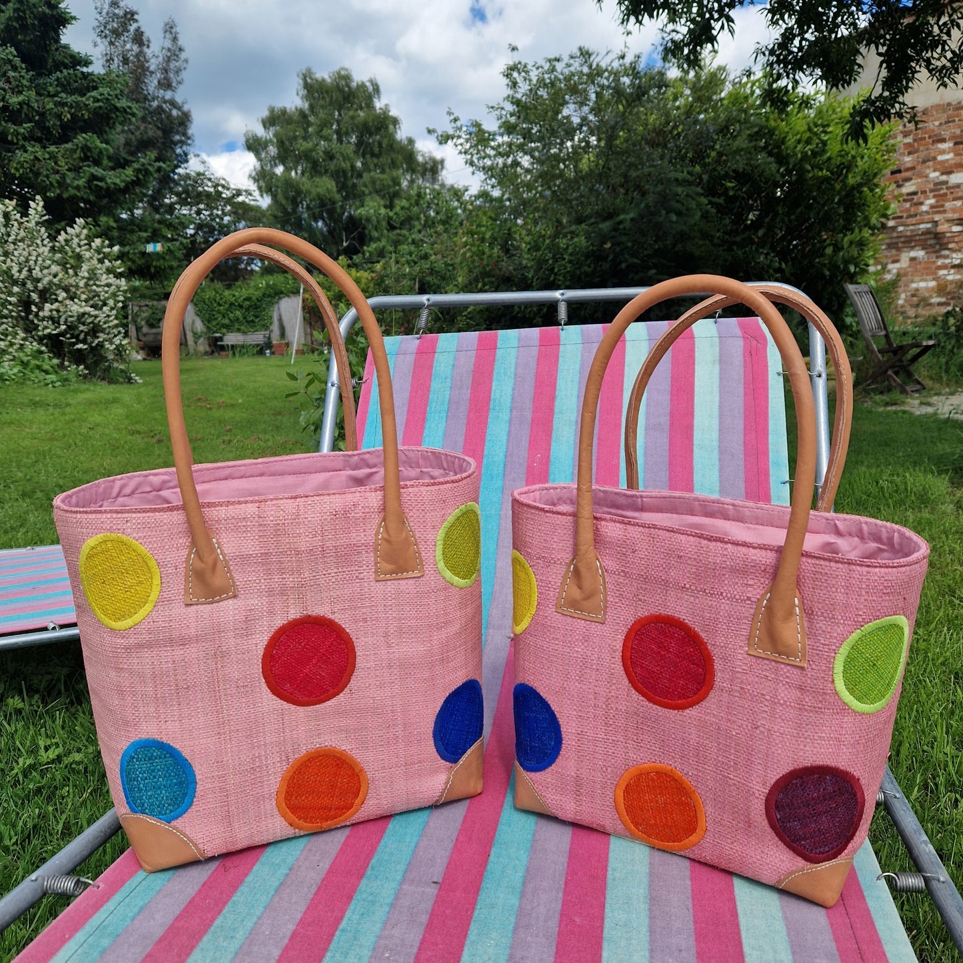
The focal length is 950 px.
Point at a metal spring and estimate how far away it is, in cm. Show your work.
Location: (908, 881)
Edges: (876, 878), (938, 880)
Size in pixels = √((938 − 876)² + (880 − 878)²) = 62 px
Actual size ≈ 4.6 cm
Distance from the camera = focal length × actual size ÷ size in pixels = 950 × 4.6 ÷ 62 = 70.5 cm
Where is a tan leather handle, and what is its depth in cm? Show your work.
Location: (781, 592)
Edges: (683, 277), (752, 653)
Size in pixels = √((752 − 683)² + (653 − 277)²) = 382 px
Actual size ≈ 26.4 cm
Distance from the camera = focal length × actual size ÷ size in pixels = 950 × 26.4 ÷ 382 = 65.7 cm
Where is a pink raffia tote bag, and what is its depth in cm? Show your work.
Location: (280, 623)
Edges: (261, 840), (304, 242)
Size in pixels = √((304 − 261)² + (840 − 242)²) = 600 px
Actual size ≈ 46.0 cm
Distance from the camera = focal length × actual size ÷ size in pixels = 950 × 46.0 ÷ 600 = 72.8 cm
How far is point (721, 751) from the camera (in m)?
0.69
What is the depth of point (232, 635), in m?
0.71
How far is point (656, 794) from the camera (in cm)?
72.4
